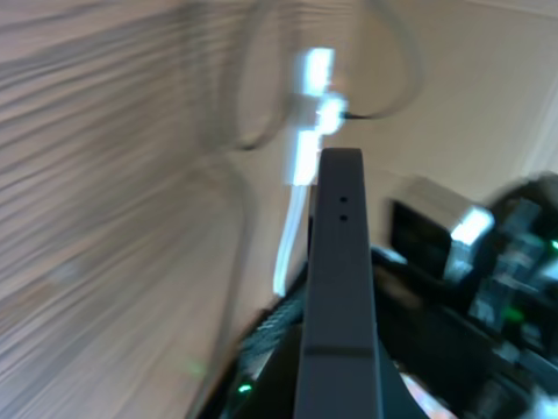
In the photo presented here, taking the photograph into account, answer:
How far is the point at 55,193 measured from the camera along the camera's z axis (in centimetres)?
20.6

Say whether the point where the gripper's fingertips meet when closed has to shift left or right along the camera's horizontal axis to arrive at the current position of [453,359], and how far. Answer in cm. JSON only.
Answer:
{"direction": "right", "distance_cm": 8.2}

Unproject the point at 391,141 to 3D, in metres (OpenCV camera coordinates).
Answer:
(0.262, -0.159, 0.861)

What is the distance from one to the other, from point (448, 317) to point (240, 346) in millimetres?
458

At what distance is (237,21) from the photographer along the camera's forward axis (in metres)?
0.323

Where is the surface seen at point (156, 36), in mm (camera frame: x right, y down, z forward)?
(-75, -107, 241)

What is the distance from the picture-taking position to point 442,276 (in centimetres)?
19.5

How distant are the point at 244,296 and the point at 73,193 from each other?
36.6 cm

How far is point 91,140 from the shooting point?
21.8cm

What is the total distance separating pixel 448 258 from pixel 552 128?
0.744 metres

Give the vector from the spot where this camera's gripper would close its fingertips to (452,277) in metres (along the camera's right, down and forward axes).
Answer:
(0.083, 0.002, 0.096)

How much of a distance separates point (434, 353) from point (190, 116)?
236 millimetres

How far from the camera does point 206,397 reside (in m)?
0.516

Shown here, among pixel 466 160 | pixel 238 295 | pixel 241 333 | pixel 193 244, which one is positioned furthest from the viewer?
pixel 466 160

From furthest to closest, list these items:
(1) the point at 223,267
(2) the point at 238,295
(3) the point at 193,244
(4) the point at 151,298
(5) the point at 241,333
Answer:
(5) the point at 241,333
(2) the point at 238,295
(1) the point at 223,267
(3) the point at 193,244
(4) the point at 151,298

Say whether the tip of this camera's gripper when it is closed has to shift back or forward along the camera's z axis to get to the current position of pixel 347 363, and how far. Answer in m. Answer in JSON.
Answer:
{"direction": "back", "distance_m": 0.031}

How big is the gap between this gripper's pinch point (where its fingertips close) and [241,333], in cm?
51.8

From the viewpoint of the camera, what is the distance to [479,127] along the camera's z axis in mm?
772

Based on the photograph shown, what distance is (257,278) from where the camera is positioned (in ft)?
1.917

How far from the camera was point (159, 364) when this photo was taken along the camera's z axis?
0.366 metres

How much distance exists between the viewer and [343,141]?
910 mm

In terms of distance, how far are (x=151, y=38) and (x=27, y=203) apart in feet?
0.391

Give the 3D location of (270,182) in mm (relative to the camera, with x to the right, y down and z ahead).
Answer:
(-11, -37, 520)

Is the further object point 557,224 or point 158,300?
point 158,300

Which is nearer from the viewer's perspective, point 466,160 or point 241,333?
point 241,333

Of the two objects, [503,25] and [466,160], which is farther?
[466,160]

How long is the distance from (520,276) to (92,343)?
284 millimetres
